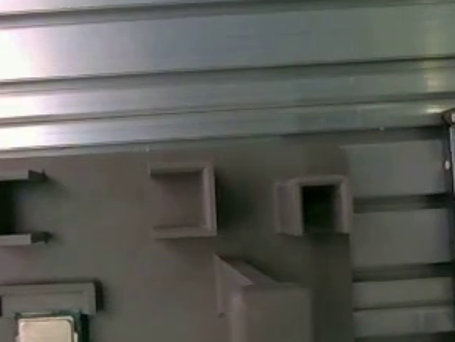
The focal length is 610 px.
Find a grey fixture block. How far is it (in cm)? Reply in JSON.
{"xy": [270, 314], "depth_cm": 20.6}
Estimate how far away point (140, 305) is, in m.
0.35
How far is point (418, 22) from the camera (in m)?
0.36
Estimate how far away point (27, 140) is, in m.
0.36
